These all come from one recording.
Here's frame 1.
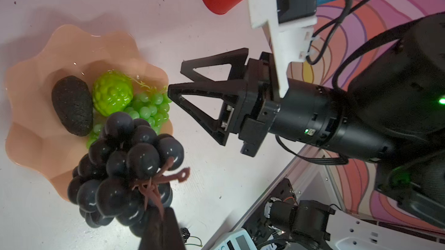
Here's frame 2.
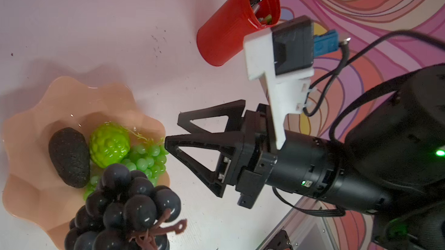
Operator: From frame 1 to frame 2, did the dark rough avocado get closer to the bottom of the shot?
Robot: yes
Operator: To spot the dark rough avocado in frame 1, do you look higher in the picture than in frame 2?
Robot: yes
